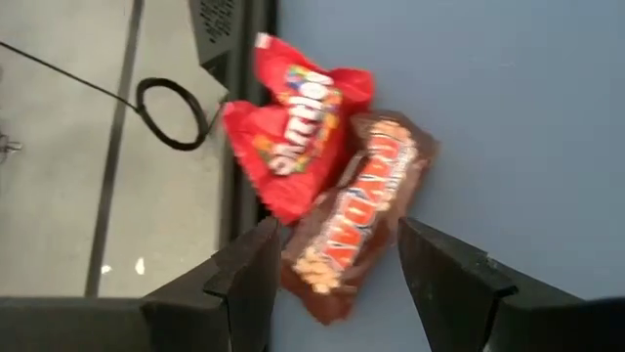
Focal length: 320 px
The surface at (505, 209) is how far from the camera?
The camera is 12.5 centimeters from the surface at (505, 209).
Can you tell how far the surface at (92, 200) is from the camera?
Somewhere near 137.6 centimeters.
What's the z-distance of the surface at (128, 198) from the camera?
It's roughly 128.8 centimeters from the lens.
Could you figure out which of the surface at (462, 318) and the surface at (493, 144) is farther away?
The surface at (493, 144).
